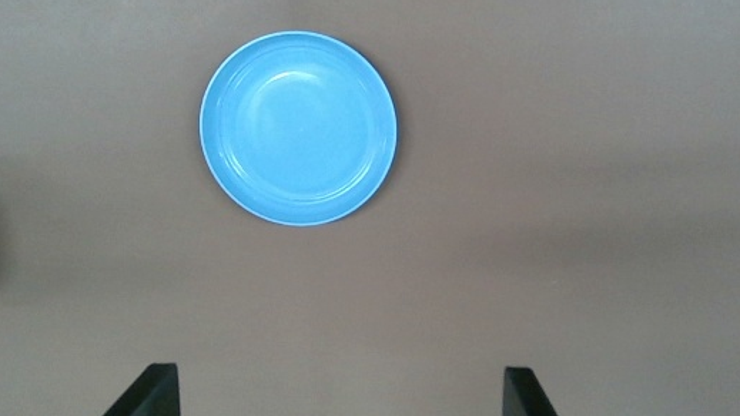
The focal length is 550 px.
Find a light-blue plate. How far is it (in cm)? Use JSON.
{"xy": [298, 130], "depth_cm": 57.1}
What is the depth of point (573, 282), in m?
0.616
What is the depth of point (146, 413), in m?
0.128
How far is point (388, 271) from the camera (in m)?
0.615
